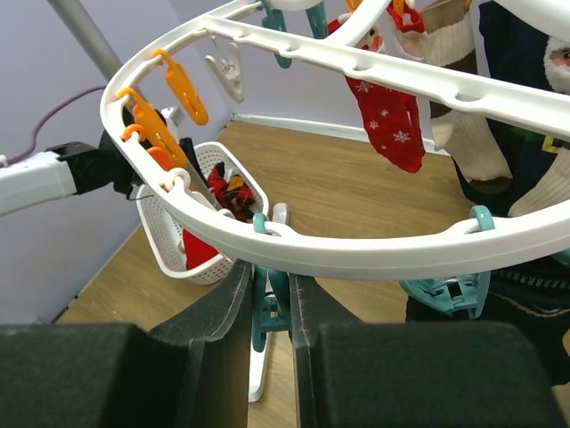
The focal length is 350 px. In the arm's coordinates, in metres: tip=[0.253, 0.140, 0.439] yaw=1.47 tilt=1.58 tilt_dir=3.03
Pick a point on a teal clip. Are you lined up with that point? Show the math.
Teal clip: at (272, 308)
Going straight down, the gripper lands at: (273, 262)
Offset right in the image ≈ 0.002 m
Offset up in the image ≈ -0.024 m
Image right, in the arm's axes = (cos(yaw), sin(yaw)) = (cos(1.47), sin(1.47)) = (0.101, 0.995)
Image up, in the arm's axes = (-sin(yaw), cos(yaw)) = (-0.995, 0.101)
Move = offset right × image right + offset up × image up = 0.002 × (0.101, 0.995) + (-0.024) × (-0.995, 0.101) = (0.024, 0.000) m
Target = tip + move = (0.253, 0.140) + (0.024, 0.000) = (0.277, 0.140) m
Distance to move = √(0.024² + 0.000²) = 0.024 m
Lined up (within 0.02 m)? 0.024 ≥ 0.02, so no
